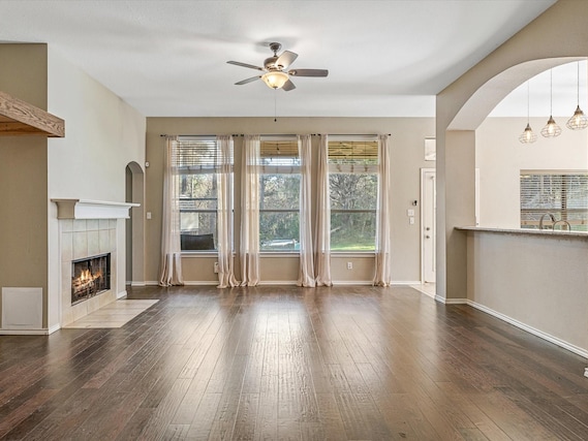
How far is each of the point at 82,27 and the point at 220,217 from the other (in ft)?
12.3

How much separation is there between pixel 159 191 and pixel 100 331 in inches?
135

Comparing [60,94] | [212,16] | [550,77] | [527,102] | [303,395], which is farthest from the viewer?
[527,102]

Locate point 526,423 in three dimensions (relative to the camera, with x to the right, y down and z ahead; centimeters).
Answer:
(127, 112, 233)

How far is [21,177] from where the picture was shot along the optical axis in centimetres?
404

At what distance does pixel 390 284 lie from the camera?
7176 mm

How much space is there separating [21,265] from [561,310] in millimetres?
5129

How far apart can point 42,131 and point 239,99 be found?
2.96 metres

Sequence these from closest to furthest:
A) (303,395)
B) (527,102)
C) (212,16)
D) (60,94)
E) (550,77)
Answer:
(303,395) < (212,16) < (60,94) < (550,77) < (527,102)

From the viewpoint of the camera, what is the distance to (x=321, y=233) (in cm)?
707

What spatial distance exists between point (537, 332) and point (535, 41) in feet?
8.87

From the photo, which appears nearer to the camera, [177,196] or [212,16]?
[212,16]

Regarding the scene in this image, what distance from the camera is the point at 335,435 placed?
217 centimetres

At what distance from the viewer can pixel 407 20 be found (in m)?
3.71

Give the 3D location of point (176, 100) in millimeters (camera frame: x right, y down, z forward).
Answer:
(-1760, -1789, 6166)

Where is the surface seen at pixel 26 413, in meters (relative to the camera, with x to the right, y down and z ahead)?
(-1.55, 1.12, 2.36)

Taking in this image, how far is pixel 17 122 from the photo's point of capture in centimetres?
359

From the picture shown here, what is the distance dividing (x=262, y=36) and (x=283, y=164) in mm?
3258

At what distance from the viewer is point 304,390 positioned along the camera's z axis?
2726 millimetres

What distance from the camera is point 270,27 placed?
12.6 ft

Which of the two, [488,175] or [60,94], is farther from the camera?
[488,175]

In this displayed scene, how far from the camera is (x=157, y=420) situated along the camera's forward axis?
230 cm
